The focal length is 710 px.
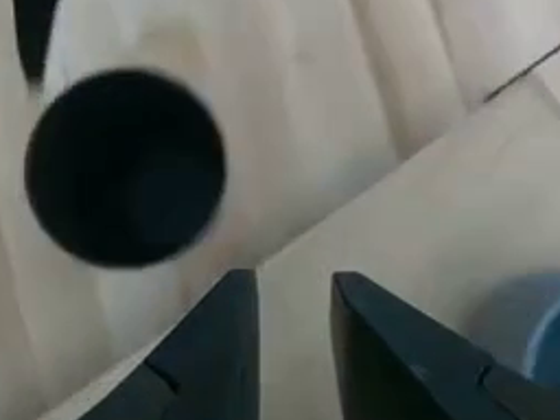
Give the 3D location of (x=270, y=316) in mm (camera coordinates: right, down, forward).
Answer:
(-5, 50, 343)

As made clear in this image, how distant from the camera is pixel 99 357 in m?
0.385

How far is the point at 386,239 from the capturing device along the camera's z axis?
1.139ft

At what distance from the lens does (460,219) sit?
13.72 inches

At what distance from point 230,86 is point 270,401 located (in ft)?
0.559

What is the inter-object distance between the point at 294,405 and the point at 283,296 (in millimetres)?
51

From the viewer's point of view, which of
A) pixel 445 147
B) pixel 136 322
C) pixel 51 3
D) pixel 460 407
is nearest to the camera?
pixel 460 407

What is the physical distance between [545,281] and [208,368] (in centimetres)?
25.7

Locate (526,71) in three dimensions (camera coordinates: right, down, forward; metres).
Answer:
(0.136, -0.078, 0.401)

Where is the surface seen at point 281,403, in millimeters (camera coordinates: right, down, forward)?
(0, 91, 341)

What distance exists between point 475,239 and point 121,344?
192 mm

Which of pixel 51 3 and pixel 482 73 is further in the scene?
pixel 482 73

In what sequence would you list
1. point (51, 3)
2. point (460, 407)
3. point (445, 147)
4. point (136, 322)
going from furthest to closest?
point (136, 322) → point (445, 147) → point (51, 3) → point (460, 407)

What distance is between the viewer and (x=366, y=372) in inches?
3.61

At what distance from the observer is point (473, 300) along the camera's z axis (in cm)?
34.5

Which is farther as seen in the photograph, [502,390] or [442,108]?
[442,108]

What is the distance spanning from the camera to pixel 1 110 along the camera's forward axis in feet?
1.292

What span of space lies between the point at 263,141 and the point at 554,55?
0.555 feet

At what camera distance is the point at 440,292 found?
346 millimetres

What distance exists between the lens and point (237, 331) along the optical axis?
83 millimetres

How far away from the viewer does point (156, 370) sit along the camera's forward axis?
7.3 cm

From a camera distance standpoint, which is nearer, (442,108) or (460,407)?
(460,407)

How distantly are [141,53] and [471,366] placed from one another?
1.153 feet
